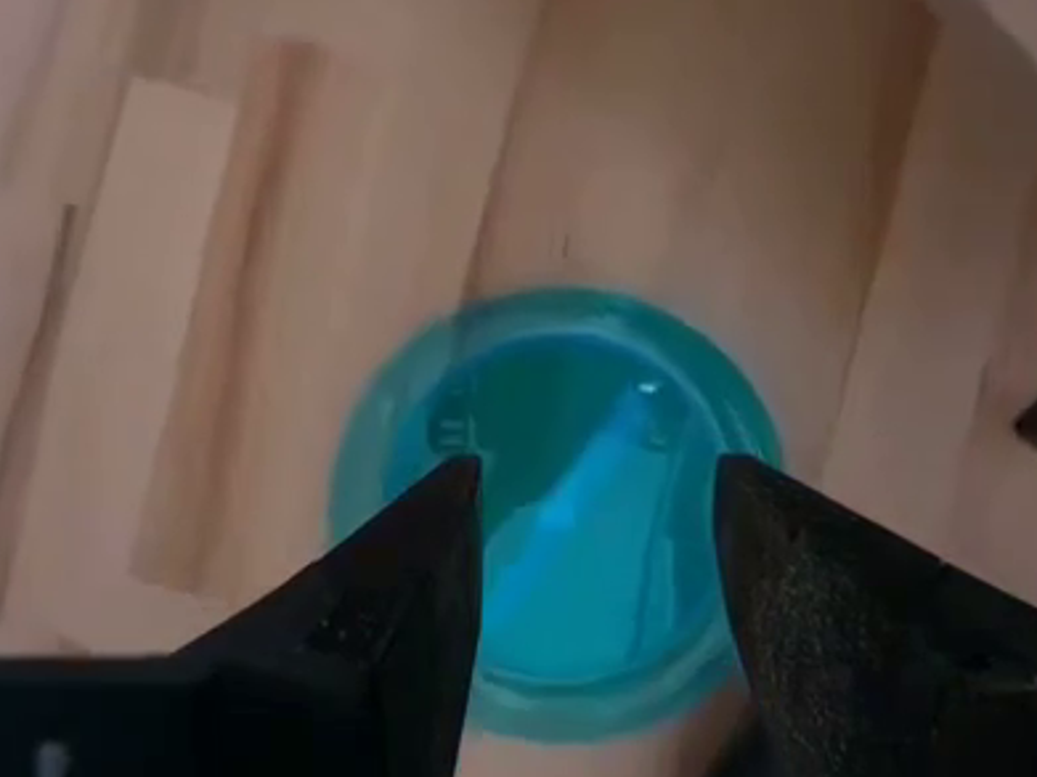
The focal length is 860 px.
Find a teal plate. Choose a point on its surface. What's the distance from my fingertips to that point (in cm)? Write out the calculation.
Where the fingertips would meet: pixel (611, 501), depth ≈ 11.0 cm
Teal plate: pixel (563, 383), depth ≈ 30.7 cm
Forward = object depth - fingertip depth = 30.7 - 11.0 = 19.7 cm
Right of the fingertips ≈ 0.1 cm
Down from the fingertips ≈ -0.8 cm
Straight-line distance = √(forward² + right² + down²) = √(19.7² + 0.1² + (-0.8)²) = 19.7 cm
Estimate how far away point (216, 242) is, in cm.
31.3
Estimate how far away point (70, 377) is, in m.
0.31
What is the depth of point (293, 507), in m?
0.32
